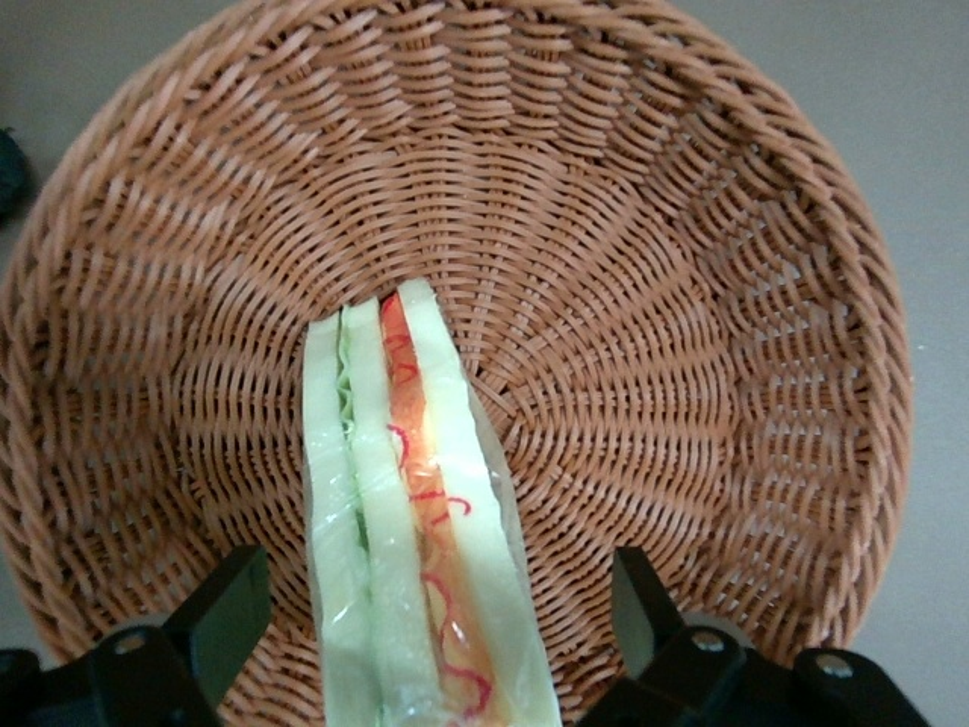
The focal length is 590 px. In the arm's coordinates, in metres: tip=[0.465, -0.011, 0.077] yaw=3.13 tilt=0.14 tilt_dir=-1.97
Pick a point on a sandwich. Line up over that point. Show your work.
Sandwich: pixel (409, 515)
Where the gripper would land: (445, 559)
Offset right in the image: about -0.008 m
Offset up in the image: about 0.016 m
Image right, in the arm's axes = (cos(yaw), sin(yaw)) = (cos(3.13), sin(3.13)) = (-1.000, 0.012)
Image up, in the arm's axes = (-sin(yaw), cos(yaw)) = (-0.012, -1.000)
Move = offset right * image right + offset up * image up = -0.008 * (-1.000, 0.012) + 0.016 * (-0.012, -1.000) = (0.008, -0.016) m
Goal = tip + move = (0.465, -0.011) + (0.008, -0.016) = (0.473, -0.027) m
Length of the move = sqrt(0.008^2 + (-0.016)^2) = 0.018 m
Lined up to begin with (within 0.02 m)? 0.018 < 0.02, so yes
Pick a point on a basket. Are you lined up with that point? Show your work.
Basket: pixel (683, 302)
Where the gripper would land: (445, 559)
Offset right in the image: about 0.091 m
Offset up in the image: about 0.075 m
Image right, in the arm's axes = (cos(yaw), sin(yaw)) = (cos(3.13), sin(3.13)) = (-1.000, 0.012)
Image up, in the arm's axes = (-sin(yaw), cos(yaw)) = (-0.012, -1.000)
Move = offset right * image right + offset up * image up = 0.091 * (-1.000, 0.012) + 0.075 * (-0.012, -1.000) = (-0.092, -0.074) m
Goal = tip + move = (0.465, -0.011) + (-0.092, -0.074) = (0.373, -0.085) m
Length of the move = sqrt((-0.092)^2 + (-0.074)^2) = 0.118 m
Lined up (within 0.02 m)? 0.118 >= 0.02, so no
